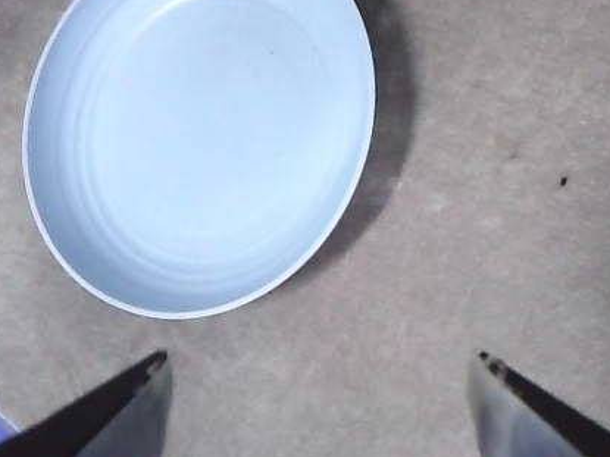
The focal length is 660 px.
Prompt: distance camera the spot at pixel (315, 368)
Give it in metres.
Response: 0.317 metres

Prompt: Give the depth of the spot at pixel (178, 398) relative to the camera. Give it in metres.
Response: 0.344 metres

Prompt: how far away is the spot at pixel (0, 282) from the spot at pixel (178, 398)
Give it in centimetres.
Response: 13.7 centimetres

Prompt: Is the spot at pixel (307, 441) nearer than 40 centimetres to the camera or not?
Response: Yes

